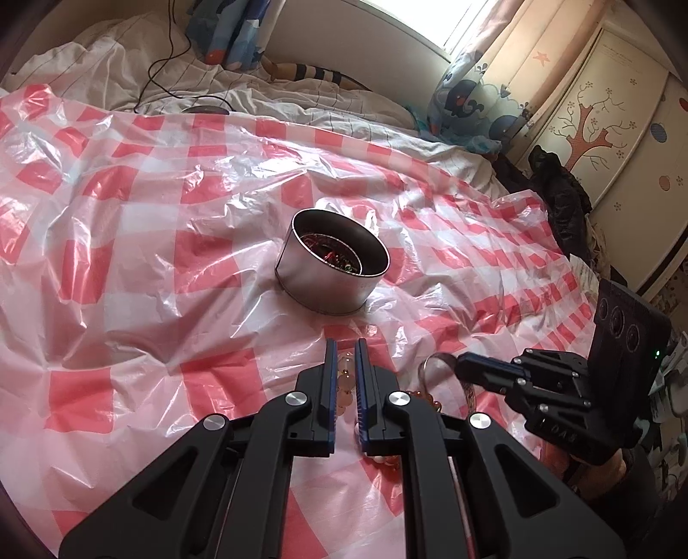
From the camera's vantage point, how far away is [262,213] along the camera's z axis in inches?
10.02

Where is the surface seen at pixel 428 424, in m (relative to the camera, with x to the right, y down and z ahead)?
(0.025, 0.042, 0.066)

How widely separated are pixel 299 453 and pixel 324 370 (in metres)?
0.036

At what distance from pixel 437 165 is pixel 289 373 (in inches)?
29.74

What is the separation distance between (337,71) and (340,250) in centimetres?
92.1

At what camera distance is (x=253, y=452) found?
5.5 centimetres

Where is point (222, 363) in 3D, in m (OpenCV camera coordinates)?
(-0.083, 0.058, 0.166)

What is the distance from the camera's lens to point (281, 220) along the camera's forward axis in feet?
0.895

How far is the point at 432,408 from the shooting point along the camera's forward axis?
73 mm

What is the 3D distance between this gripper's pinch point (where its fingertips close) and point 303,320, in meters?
0.086

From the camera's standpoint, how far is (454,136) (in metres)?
1.109

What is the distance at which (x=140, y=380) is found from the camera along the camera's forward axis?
4.97 inches

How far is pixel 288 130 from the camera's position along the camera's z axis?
1.378 feet

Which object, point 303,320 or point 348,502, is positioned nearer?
point 348,502

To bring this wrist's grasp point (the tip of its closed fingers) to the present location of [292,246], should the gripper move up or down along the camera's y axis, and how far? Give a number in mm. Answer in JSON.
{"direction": "up", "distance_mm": 63}

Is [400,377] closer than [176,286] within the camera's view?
No

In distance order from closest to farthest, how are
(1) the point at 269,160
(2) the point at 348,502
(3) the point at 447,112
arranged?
(2) the point at 348,502 < (1) the point at 269,160 < (3) the point at 447,112

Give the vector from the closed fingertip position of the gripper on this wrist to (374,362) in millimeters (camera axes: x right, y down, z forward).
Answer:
(27, 31, 75)

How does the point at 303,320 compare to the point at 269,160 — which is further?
the point at 269,160

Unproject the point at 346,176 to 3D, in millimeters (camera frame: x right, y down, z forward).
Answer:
(7, -159, 386)

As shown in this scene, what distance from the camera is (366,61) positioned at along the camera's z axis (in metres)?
0.776

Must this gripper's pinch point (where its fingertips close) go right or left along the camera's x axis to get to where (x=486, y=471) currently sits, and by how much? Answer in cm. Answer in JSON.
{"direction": "right", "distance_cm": 3.6}

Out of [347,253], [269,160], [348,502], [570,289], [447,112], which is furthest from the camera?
[447,112]

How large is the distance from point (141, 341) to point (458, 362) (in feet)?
0.723

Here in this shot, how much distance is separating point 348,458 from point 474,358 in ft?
0.369

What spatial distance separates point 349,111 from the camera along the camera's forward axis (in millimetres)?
684

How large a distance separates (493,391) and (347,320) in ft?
0.439
